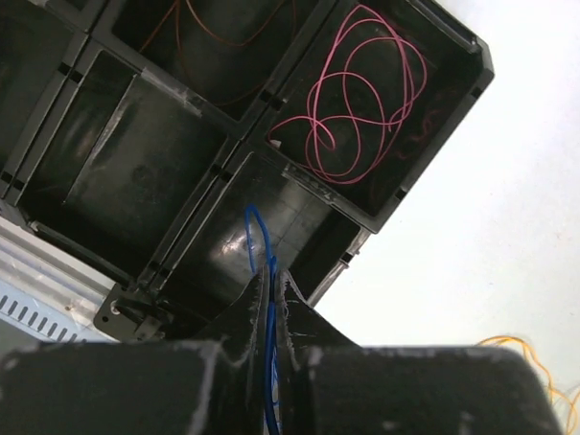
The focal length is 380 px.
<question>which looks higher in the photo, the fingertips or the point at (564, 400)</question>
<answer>the fingertips</answer>
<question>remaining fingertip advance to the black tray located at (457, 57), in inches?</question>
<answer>~8.7 inches</answer>
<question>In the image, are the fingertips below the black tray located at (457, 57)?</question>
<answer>yes</answer>
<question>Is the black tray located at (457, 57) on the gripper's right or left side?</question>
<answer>right</answer>
